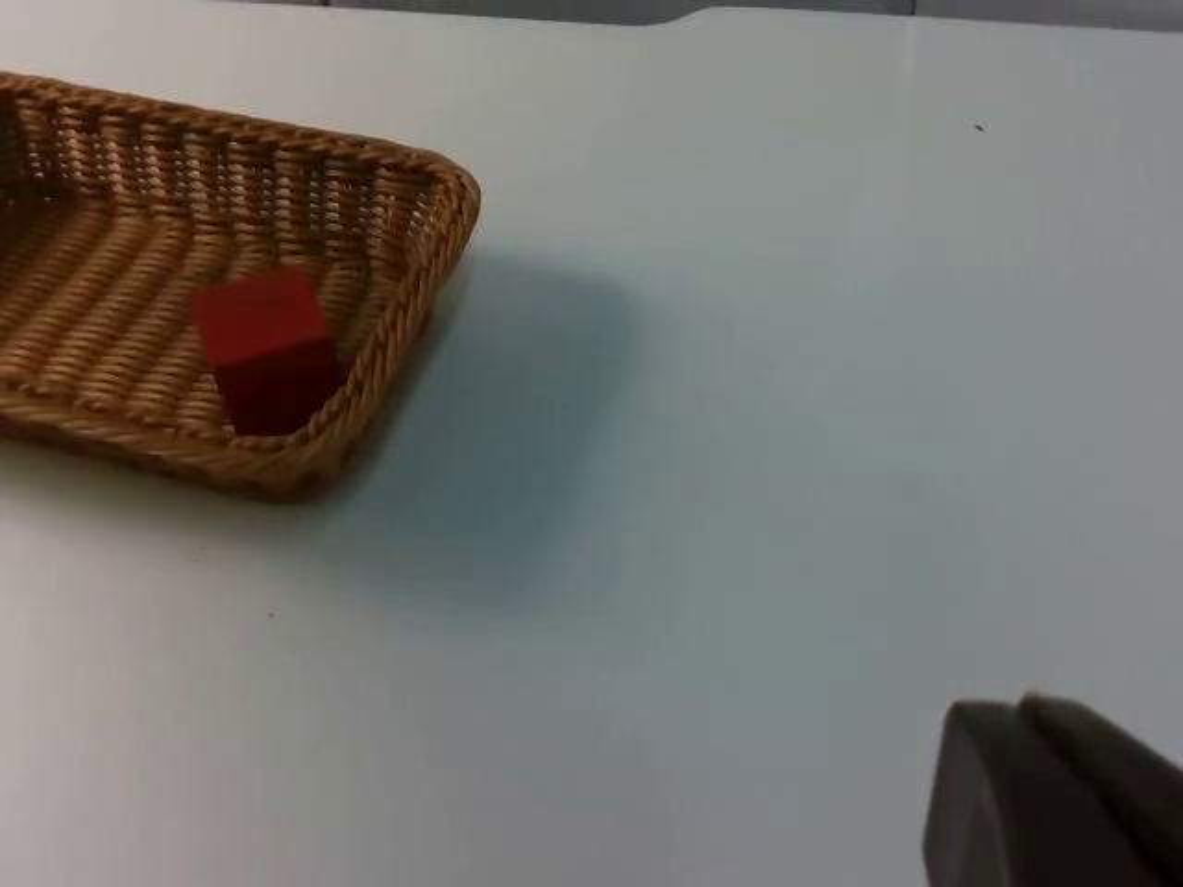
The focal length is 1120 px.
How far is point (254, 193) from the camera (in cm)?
57.2
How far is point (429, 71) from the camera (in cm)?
69.8
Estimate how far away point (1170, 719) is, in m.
0.416
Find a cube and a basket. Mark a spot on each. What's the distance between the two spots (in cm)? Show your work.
Cube: at (267, 340), depth: about 47.9 cm
Basket: at (435, 222), depth: about 52.4 cm
Gap in the image plane: about 8.9 cm
Depth gap = 52.4 - 47.9 = 4.5 cm
Total distance = sqrt(gap in the image plane^2 + depth gap^2) = sqrt(8.9^2 + 4.5^2) = 10.0 cm
